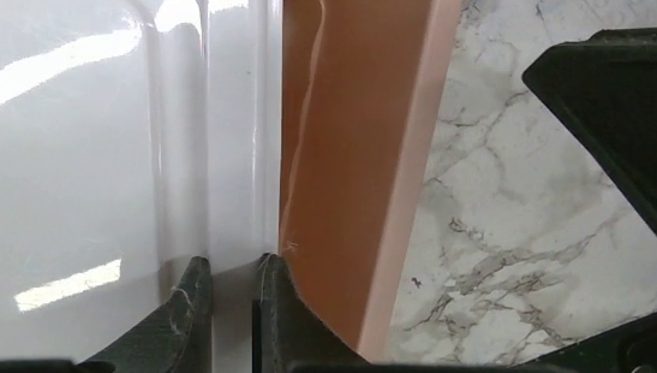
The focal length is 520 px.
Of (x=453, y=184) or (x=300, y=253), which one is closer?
(x=300, y=253)

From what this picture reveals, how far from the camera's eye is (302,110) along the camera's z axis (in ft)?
0.908

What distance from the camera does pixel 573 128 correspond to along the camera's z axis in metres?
0.147

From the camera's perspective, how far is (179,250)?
144 millimetres

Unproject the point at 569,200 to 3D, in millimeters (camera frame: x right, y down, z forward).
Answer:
(171, 10, 393)

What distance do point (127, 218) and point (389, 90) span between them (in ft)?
0.350

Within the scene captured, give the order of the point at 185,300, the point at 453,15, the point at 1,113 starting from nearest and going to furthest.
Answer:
1. the point at 185,300
2. the point at 1,113
3. the point at 453,15

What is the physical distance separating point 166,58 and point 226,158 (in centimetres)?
3.0

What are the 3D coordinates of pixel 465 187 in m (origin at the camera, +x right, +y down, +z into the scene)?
(0.091, 0.001, 0.364)

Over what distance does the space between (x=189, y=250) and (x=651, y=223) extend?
0.119 meters

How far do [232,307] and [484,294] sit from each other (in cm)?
28.7

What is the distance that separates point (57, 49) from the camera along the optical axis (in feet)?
0.414

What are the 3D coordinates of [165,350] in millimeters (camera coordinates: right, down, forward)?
(-26, 26, 78)

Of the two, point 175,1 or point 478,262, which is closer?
point 175,1

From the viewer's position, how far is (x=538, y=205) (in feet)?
1.265

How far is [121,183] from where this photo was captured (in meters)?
0.138

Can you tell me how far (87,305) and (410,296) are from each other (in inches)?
10.20

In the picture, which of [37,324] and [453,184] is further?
[453,184]

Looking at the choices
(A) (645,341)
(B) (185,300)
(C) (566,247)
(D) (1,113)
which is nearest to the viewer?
(B) (185,300)

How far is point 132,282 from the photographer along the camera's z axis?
0.473 ft

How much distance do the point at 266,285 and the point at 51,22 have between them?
0.278 ft

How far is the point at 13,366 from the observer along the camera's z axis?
0.031 meters

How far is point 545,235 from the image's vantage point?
0.392 metres
